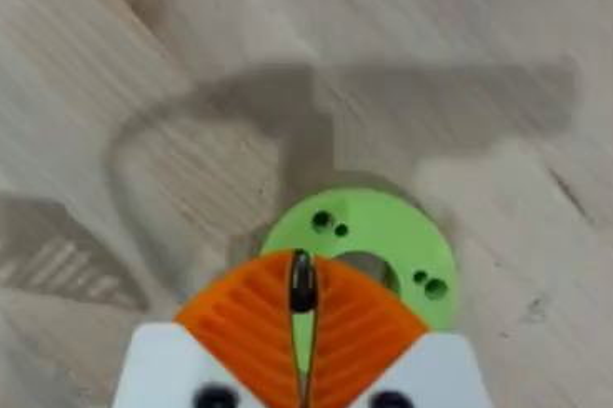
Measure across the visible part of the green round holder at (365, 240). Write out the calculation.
Actual span ≈ 7.8 cm
Opposite edges: (293, 207), (457, 279)
Span in the image = √((457 - 293)² + (279 - 207)²) = 179 px
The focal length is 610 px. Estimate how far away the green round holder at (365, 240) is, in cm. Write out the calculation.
Distance = focal length × actual span / span in the image = 610 × 7.8 / 179 = 26.6 cm
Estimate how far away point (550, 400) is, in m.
0.298
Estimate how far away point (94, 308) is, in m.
0.286
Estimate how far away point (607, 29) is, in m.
0.259
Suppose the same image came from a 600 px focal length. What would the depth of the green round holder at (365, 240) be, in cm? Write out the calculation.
Distance = focal length × actual span / span in the image = 600 × 7.8 / 179 = 26.1 cm
